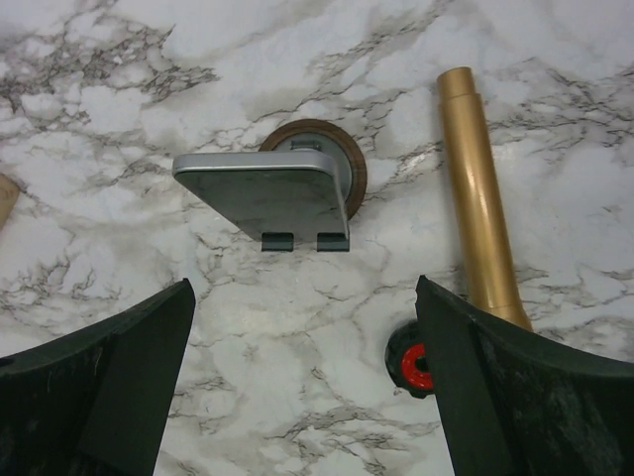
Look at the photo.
Input: To swap the gold cylinder at 477,187 and the phone, which way should someone at the camera slide the gold cylinder at 477,187, right or left? Format: JSON
Output: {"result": "left"}
Input: If the image were spun a whole turn in its own plane, would the gold cylinder at 477,187 lie to the left or right of the phone? Format: JSON
Output: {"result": "right"}
